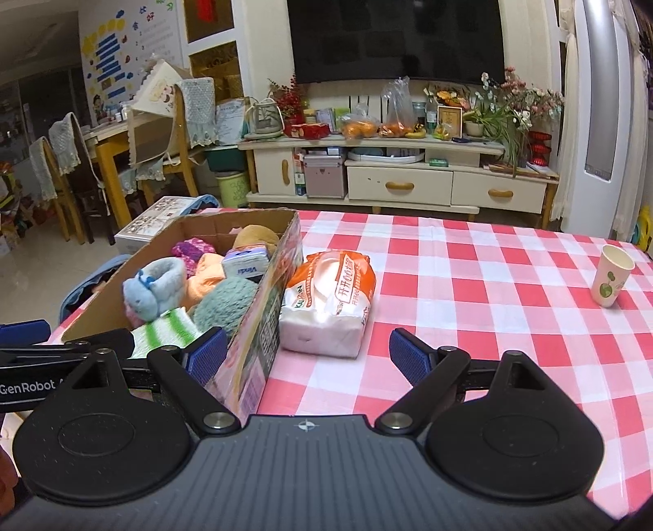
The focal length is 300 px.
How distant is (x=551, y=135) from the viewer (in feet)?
3.808

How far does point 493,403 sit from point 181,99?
175.0 cm

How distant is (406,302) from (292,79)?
5.304ft

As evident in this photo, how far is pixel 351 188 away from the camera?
58.58 inches

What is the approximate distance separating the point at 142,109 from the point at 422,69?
1.479 m

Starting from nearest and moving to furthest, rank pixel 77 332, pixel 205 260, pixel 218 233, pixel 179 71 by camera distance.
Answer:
1. pixel 77 332
2. pixel 205 260
3. pixel 218 233
4. pixel 179 71

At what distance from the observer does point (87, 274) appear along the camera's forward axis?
143.9cm

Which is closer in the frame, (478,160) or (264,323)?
(264,323)

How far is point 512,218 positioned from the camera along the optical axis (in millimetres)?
1337

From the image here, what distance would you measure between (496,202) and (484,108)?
510 millimetres

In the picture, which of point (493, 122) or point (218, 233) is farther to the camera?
point (493, 122)

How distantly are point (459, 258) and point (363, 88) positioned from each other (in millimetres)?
1386

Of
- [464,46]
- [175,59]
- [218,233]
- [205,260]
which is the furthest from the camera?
[175,59]

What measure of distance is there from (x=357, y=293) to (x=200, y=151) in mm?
1748

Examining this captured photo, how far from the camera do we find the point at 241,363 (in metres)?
0.232

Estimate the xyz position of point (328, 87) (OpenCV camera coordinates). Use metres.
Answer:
(0.105, -0.963, 1.532)

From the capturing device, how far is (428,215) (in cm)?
147.3

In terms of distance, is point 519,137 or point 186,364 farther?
point 519,137

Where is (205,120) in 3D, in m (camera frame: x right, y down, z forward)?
(-0.618, -0.811, 1.605)

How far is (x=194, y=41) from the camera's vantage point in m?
1.570

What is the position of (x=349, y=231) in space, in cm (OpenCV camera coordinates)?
(7.4, -4.8, 56.6)

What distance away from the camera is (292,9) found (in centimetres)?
127.9

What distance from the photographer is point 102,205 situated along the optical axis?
1.567 m
